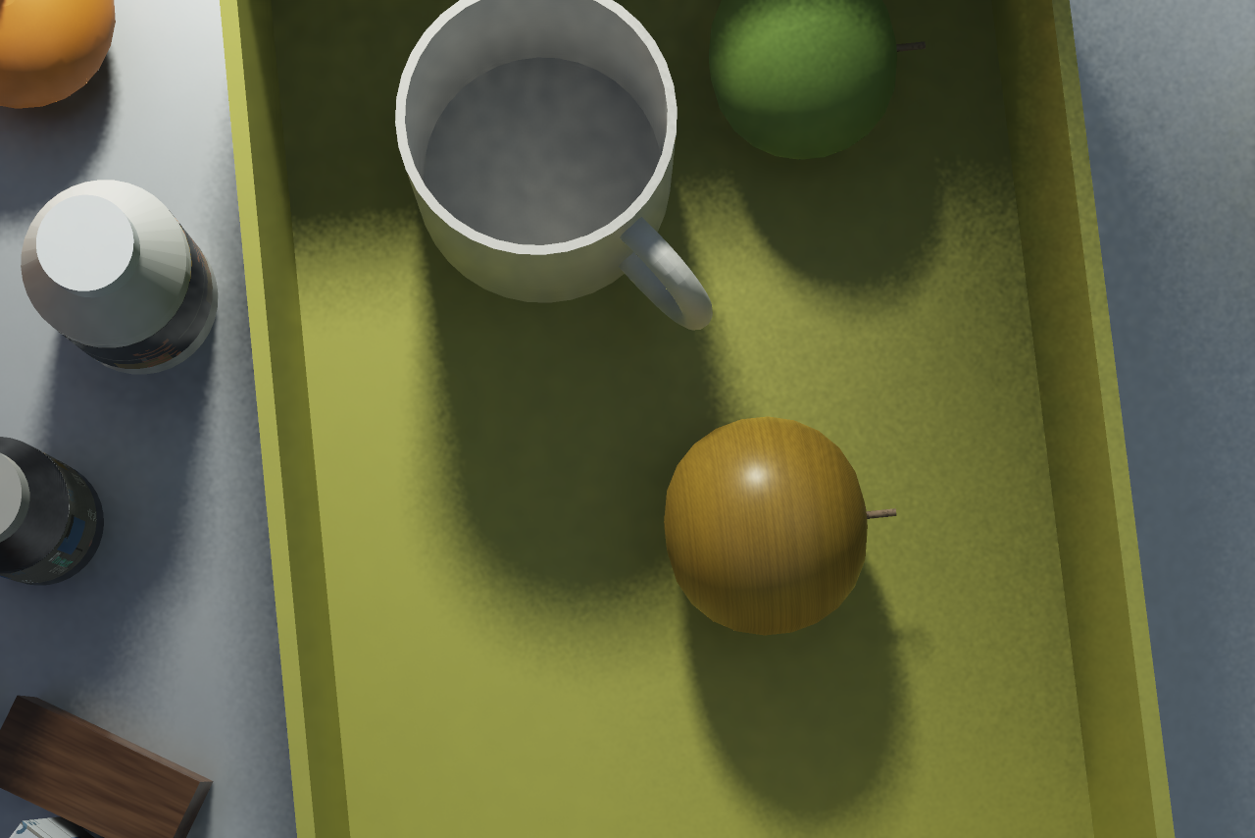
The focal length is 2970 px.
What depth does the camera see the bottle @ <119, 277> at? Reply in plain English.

In camera coordinates, the bottle @ <119, 277> has a depth of 0.91m.

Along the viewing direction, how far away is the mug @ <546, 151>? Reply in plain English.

The z-distance from the camera to the mug @ <546, 151> is 1.02m.

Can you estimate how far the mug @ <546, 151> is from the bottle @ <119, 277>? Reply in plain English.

As the crow flies, the bottle @ <119, 277> to the mug @ <546, 151> is 0.18m.

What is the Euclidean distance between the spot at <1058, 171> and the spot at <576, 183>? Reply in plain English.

Between the spot at <1058, 171> and the spot at <576, 183>, the distance is 0.18m.

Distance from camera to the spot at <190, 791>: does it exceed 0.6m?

yep

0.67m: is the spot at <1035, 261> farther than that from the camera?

yep

